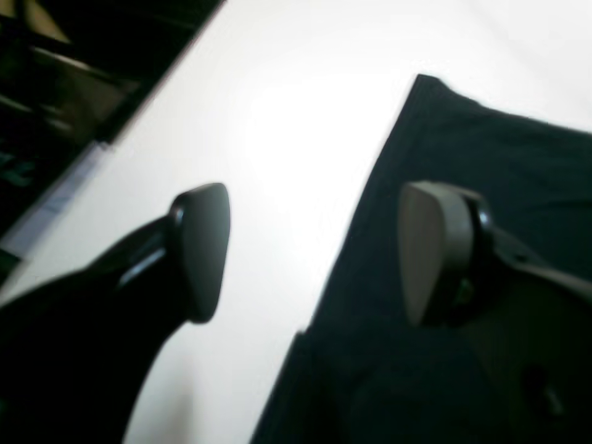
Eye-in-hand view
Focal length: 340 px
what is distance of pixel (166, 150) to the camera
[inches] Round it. 12 in
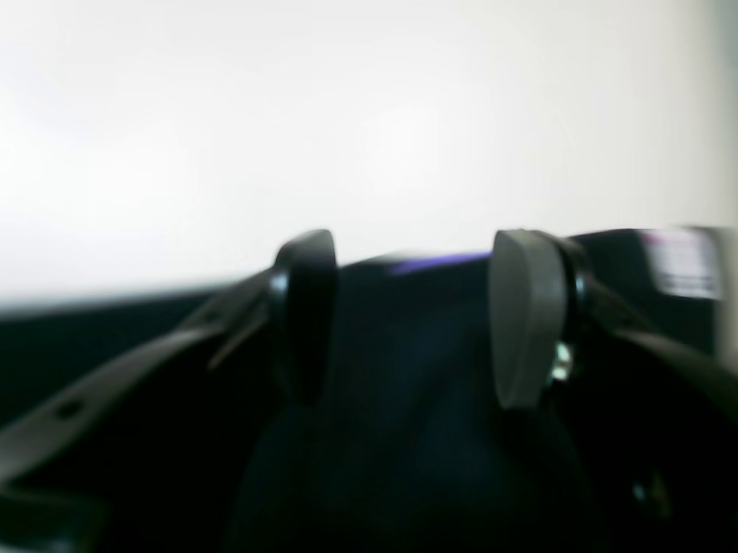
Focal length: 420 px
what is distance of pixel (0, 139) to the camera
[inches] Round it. 7 in
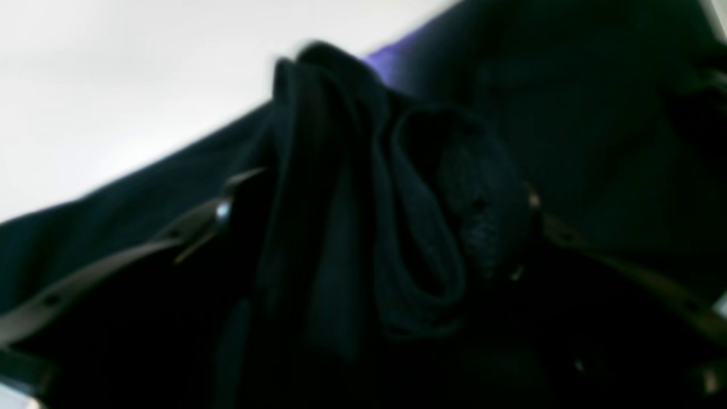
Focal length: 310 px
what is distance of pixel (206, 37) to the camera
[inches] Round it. 8 in
